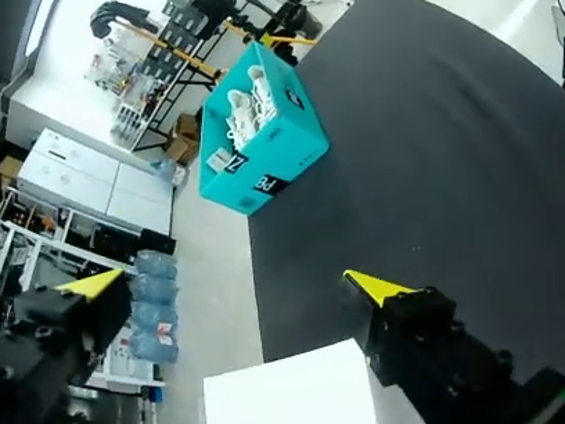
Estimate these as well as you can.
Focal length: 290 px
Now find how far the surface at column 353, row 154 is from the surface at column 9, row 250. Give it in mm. 2828 mm
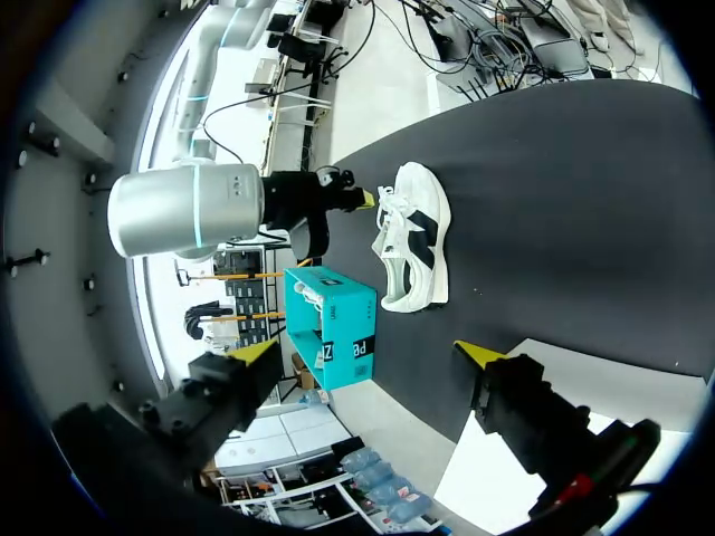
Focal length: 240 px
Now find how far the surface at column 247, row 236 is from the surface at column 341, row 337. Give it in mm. 409 mm
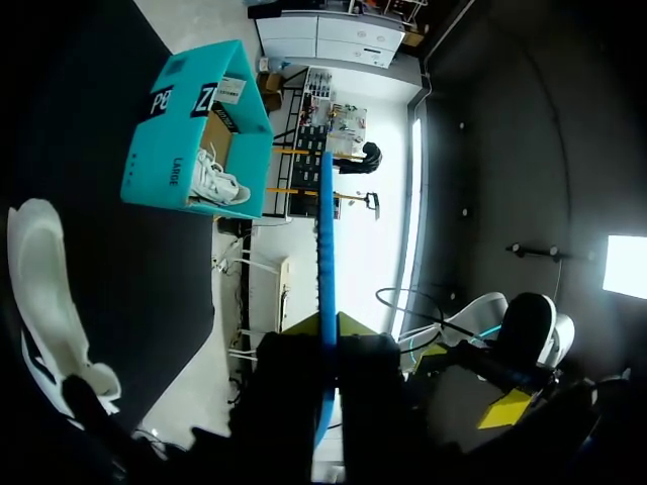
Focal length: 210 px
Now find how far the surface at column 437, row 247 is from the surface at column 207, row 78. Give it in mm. 3467 mm
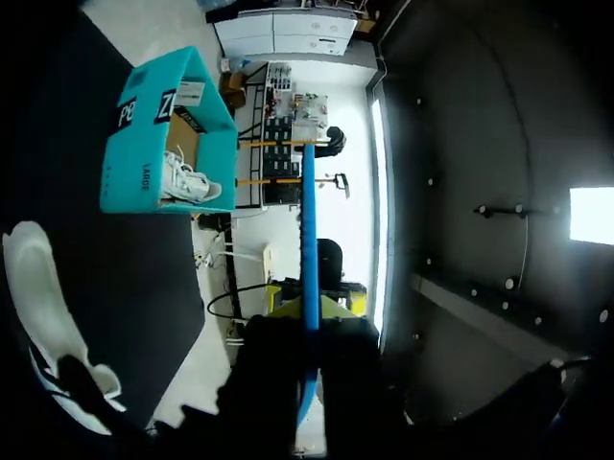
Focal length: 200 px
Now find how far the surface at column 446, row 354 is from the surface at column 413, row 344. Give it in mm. 962 mm
